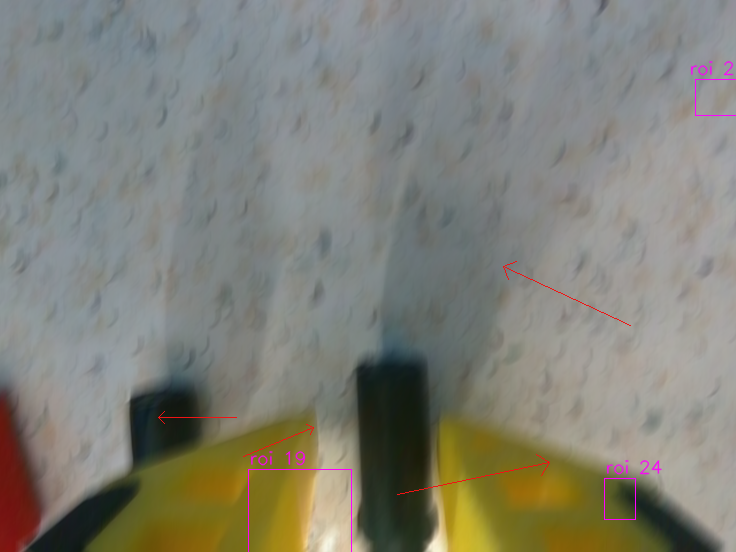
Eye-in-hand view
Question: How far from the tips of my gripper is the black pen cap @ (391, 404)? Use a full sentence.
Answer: The black pen cap @ (391, 404) sits 1.0 centimeters from the gripper's fingertips.

